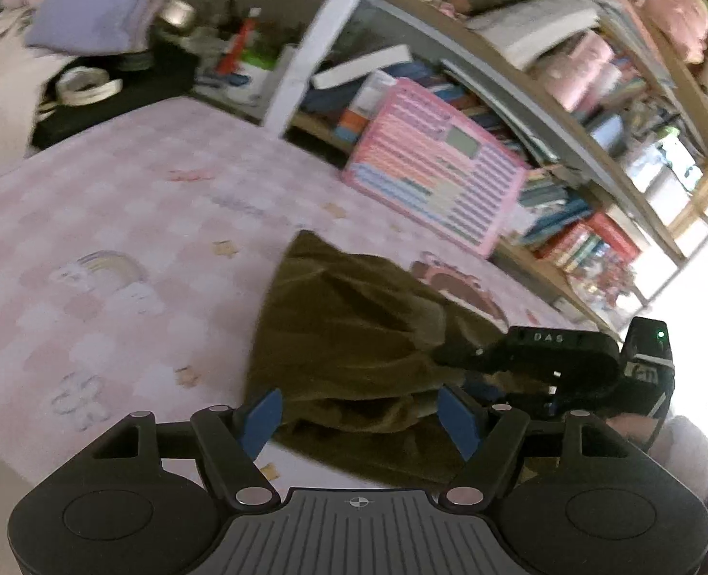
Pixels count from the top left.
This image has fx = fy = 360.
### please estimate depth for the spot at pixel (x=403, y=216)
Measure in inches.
approx. 23.2 inches

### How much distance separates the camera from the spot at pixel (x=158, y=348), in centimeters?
approx. 22.0 centimeters

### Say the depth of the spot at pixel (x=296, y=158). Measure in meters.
approx. 0.547 meters

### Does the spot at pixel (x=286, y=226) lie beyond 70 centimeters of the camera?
no

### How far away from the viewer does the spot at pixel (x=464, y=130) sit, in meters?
approx. 0.573 meters

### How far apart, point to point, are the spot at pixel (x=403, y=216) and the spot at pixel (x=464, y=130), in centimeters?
approx. 19.5 centimeters

